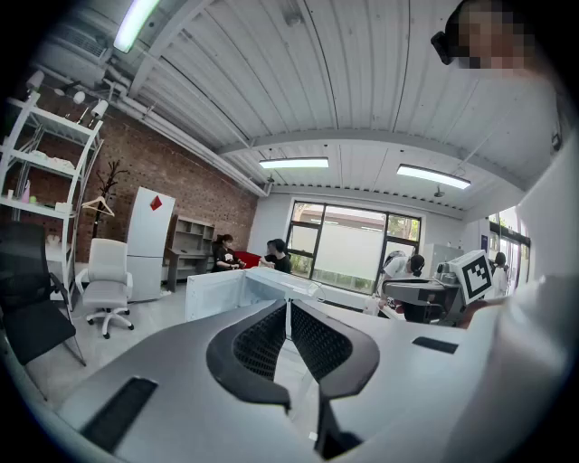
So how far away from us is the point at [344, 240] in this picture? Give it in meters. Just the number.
3.49
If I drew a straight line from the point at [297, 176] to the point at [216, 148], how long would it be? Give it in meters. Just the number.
2.00
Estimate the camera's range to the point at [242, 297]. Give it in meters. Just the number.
0.81
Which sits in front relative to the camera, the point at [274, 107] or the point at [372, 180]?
point at [274, 107]
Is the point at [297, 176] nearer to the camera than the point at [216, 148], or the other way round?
point at [216, 148]
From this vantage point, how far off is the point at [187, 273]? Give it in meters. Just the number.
2.42
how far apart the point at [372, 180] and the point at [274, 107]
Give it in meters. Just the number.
2.35
